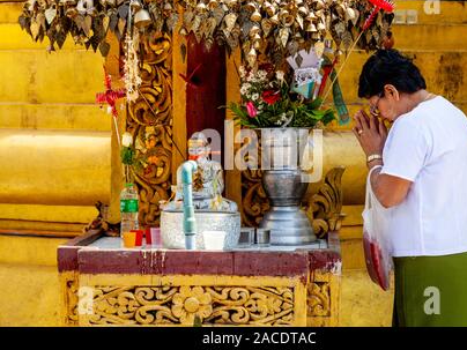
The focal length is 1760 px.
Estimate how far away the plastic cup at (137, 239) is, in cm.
731.5
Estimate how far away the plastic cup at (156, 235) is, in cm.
745.7
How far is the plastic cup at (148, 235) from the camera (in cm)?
755.7
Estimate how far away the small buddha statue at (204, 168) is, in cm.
723.8
